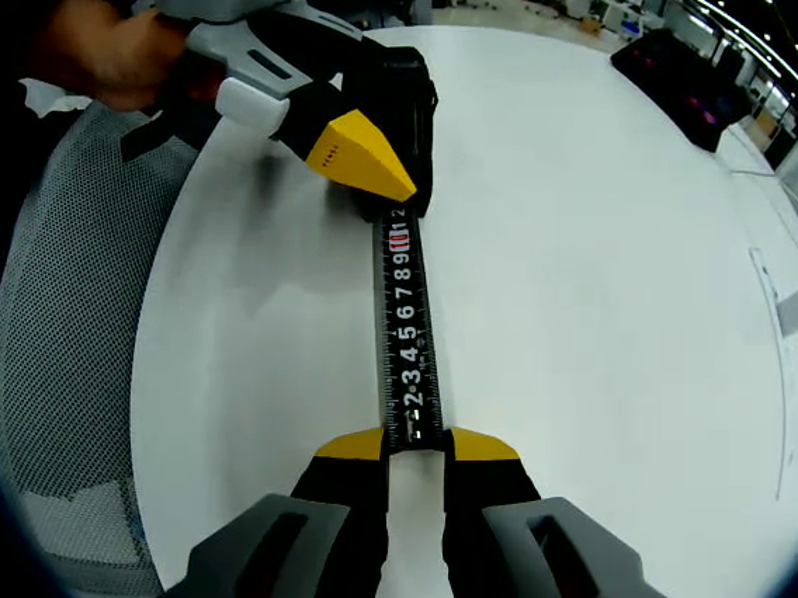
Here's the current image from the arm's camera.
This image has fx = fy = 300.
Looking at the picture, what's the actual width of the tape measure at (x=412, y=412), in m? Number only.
0.022

